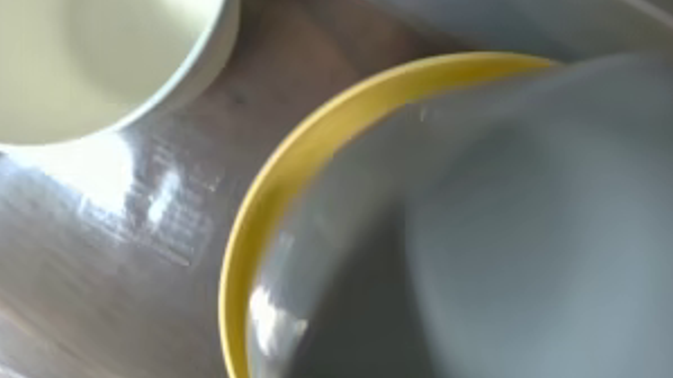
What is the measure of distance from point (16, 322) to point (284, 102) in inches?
4.45

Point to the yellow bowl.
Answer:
(266,212)

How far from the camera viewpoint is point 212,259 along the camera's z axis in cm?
22.9

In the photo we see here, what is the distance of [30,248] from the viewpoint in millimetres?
226

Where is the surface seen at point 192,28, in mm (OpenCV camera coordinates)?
(-43, -48, 217)

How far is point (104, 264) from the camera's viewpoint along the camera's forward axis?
22.7 centimetres

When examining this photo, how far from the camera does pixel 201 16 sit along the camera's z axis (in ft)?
0.711

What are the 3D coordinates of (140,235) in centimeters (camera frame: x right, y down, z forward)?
(-6.3, 1.5, 22.7)

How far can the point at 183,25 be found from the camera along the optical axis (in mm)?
217

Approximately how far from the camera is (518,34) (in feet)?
0.744

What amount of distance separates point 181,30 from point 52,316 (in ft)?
0.330

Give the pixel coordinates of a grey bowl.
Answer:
[622, 311]

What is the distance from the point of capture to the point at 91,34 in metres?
0.217

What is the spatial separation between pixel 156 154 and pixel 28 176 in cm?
4.2

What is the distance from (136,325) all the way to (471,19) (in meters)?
0.141

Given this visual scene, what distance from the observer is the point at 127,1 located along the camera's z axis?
0.711 ft
